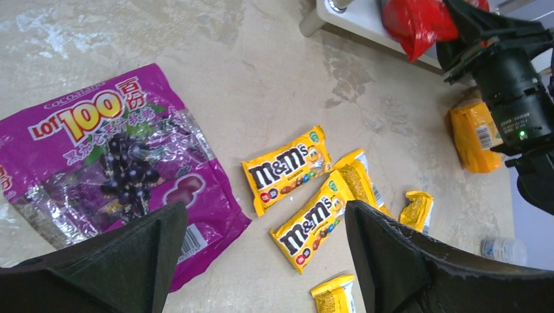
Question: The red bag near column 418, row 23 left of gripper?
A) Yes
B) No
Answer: B) No

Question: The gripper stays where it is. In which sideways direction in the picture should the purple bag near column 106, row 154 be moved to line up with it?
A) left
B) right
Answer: B) right

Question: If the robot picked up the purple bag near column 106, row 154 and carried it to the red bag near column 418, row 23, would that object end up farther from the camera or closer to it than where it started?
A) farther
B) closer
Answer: A) farther

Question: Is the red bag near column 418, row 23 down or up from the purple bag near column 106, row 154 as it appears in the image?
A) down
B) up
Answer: B) up

